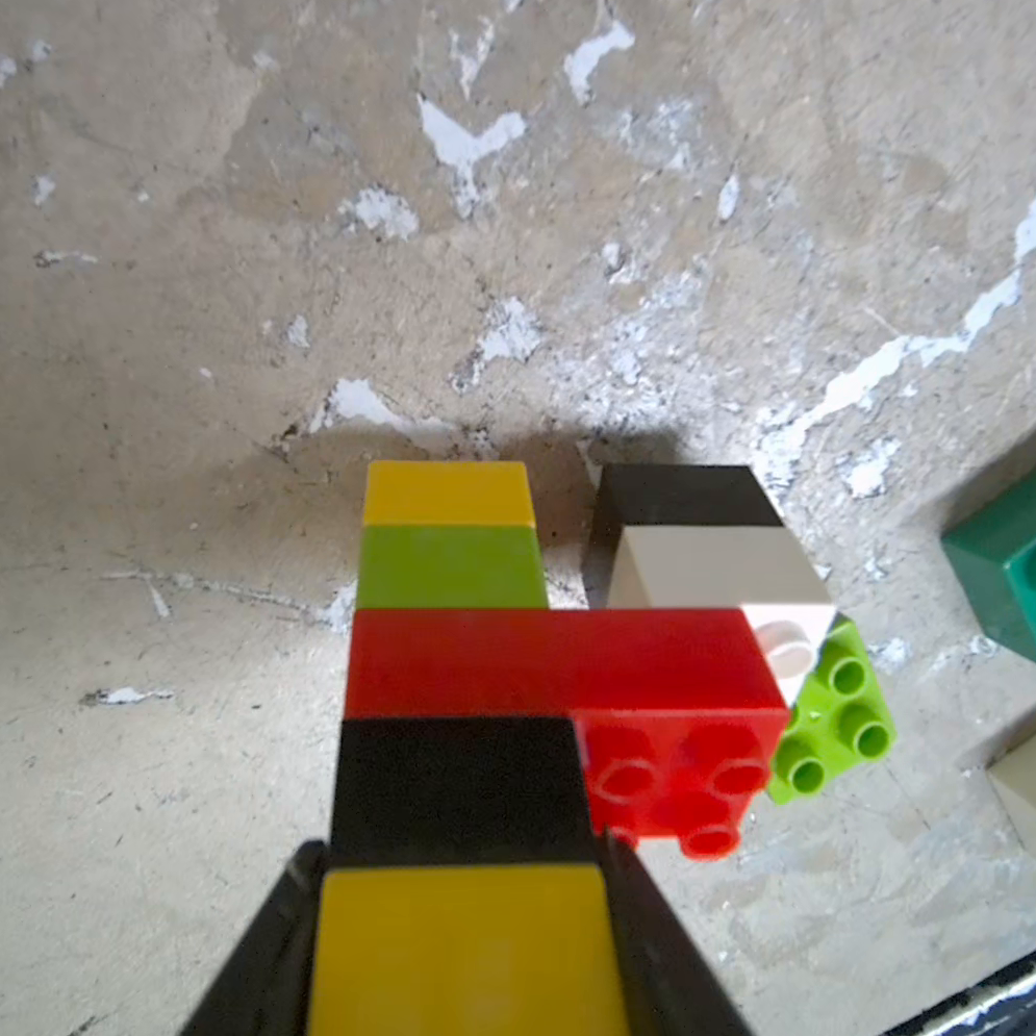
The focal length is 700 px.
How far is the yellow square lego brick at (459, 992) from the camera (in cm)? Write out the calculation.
True span ≈ 3.2 cm
Endpoints: (310, 992), (622, 992)
Apparent span = 622 - 310 = 312 px
Depth = focal length · true span / apparent span = 700 · 3.2 / 312 = 7.2 cm
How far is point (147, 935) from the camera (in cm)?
17.0
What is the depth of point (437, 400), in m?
0.15
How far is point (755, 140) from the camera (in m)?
0.15
